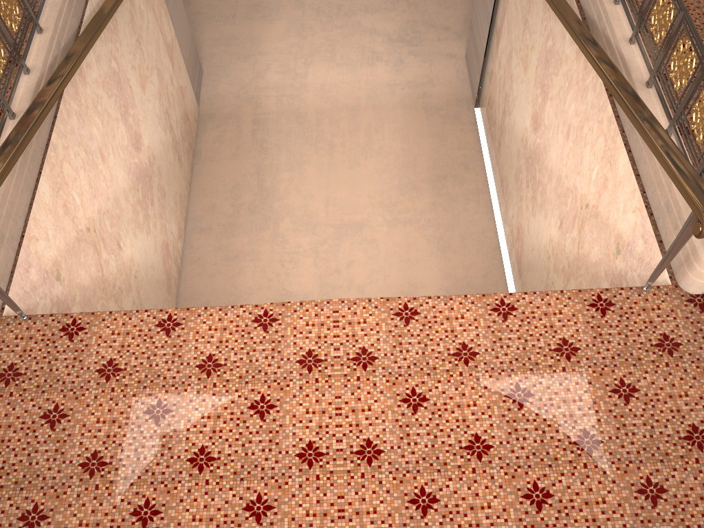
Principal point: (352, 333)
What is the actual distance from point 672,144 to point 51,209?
3.97 m

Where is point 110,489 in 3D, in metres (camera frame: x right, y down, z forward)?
(-1.24, 0.80, 3.10)

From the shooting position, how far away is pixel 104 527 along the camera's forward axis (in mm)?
3010

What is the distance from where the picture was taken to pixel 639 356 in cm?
336

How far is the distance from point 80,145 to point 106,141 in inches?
22.4

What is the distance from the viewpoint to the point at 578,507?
2.99 meters

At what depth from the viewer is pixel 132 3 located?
6.09m

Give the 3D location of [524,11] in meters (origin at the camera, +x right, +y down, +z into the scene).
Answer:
(1.77, -3.30, 6.21)

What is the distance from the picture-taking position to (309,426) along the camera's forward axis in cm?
323

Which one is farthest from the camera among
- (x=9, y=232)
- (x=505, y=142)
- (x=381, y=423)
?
(x=505, y=142)

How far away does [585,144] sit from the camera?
15.7 feet

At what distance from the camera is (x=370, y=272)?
23.8 feet

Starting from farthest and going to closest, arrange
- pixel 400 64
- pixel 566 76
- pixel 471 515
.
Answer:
pixel 400 64 > pixel 566 76 > pixel 471 515

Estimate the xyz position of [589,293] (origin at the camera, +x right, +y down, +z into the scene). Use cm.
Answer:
(140, -23, 356)

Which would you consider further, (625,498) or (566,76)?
(566,76)

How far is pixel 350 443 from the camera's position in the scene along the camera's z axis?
10.4 ft

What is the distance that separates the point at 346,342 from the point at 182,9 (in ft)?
21.9

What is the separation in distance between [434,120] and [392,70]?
3.86 feet

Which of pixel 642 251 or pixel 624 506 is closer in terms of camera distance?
pixel 624 506

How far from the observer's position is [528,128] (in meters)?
6.27

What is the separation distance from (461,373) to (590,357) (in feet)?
2.39

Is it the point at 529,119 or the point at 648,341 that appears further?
the point at 529,119

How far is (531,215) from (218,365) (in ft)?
13.6
